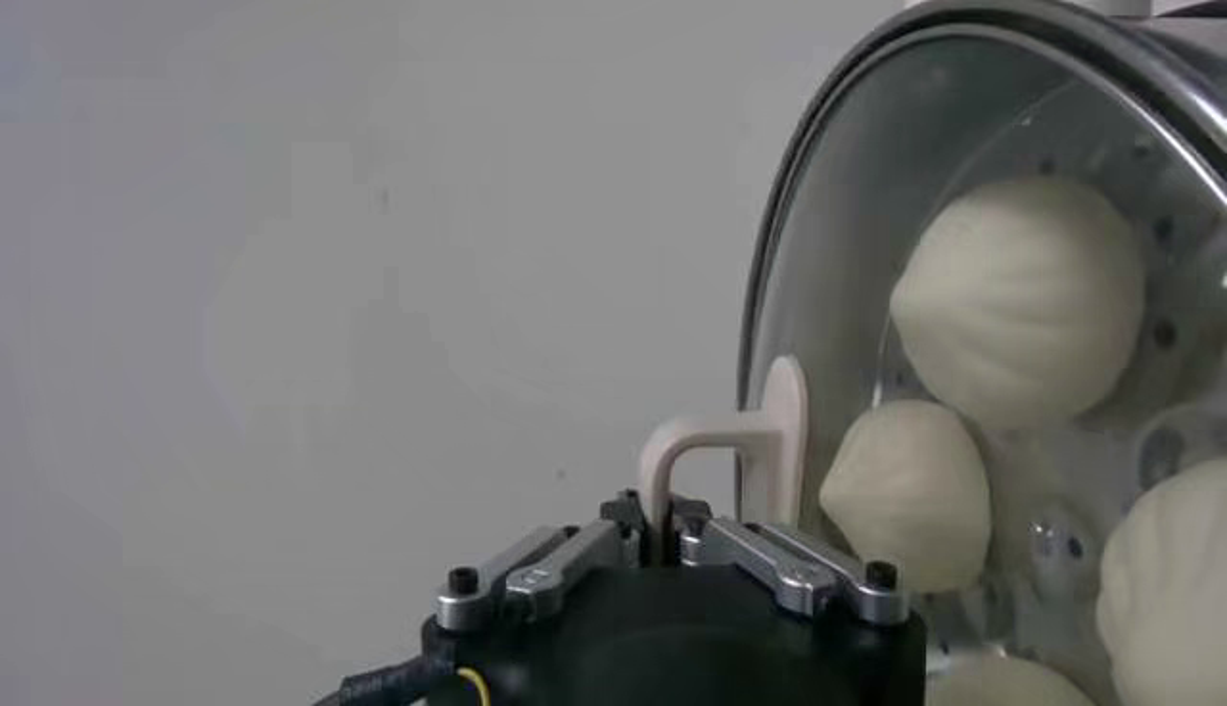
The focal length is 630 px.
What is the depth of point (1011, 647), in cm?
22.7
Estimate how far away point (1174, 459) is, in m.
0.165
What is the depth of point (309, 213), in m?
0.489
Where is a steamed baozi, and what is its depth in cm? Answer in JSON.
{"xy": [1017, 300], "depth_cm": 17.1}
